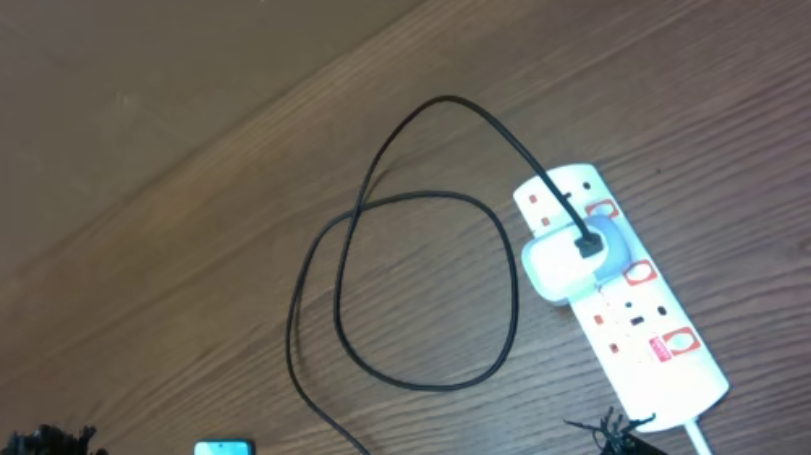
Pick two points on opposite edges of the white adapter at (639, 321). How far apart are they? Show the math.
True size ≈ 6.5 cm
Edge pixels: (594, 350), (676, 299)
Apparent size = √((676 − 594)² + (350 − 299)²) = 97 px
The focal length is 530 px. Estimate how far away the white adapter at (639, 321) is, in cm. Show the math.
Depth = focal length × true size / apparent size = 530 × 6.5 / 97 = 35.5 cm
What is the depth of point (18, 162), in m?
0.623
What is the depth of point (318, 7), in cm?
53.9
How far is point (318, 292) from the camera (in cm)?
53.7
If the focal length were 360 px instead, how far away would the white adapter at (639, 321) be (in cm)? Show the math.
Depth = focal length × true size / apparent size = 360 × 6.5 / 97 = 24.1 cm
